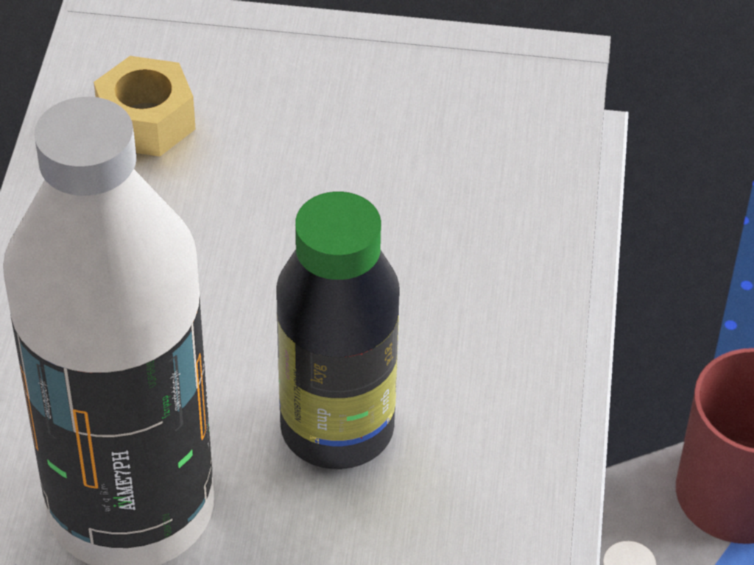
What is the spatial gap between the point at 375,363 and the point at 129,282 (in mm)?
128

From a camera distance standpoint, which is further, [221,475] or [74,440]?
[221,475]

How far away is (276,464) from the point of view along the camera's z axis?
2.630 feet

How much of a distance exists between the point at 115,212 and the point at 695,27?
3.733 ft

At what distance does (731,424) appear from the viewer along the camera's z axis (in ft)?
5.003

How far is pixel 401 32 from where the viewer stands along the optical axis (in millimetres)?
961

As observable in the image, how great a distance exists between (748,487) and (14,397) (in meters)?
0.736

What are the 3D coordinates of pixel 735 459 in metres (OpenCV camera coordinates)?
(0.242, 0.119, 1.416)

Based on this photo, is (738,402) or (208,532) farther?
(738,402)

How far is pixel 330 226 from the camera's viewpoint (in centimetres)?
72.7

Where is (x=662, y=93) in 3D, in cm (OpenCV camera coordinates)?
(24.0, -16.0, 176.6)

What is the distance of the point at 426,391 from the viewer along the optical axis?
0.826 meters

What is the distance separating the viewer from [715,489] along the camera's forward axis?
145.1 centimetres

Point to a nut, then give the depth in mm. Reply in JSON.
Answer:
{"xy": [155, 89], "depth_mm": 922}

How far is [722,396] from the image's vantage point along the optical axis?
58.83 inches

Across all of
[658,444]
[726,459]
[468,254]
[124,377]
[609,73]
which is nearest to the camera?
[124,377]

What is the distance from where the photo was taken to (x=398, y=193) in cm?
89.6

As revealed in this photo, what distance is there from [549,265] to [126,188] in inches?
10.42
